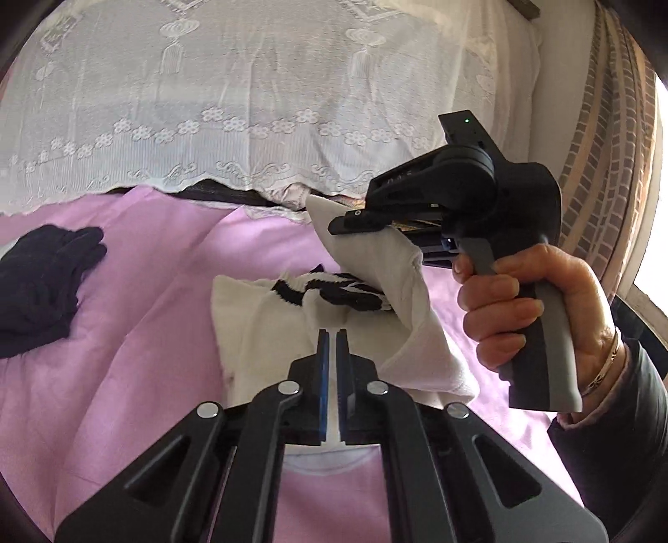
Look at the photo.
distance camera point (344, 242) 224 millimetres
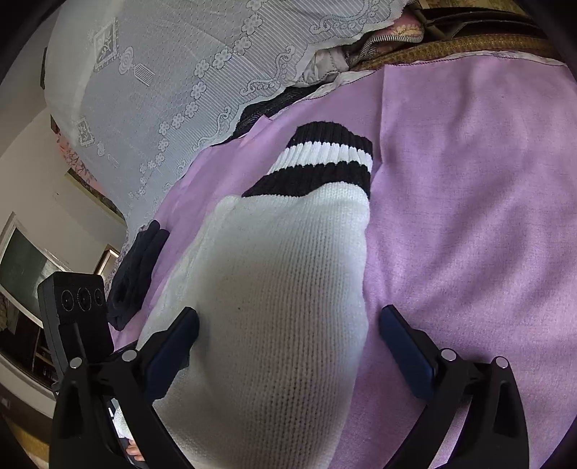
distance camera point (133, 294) 301 millimetres
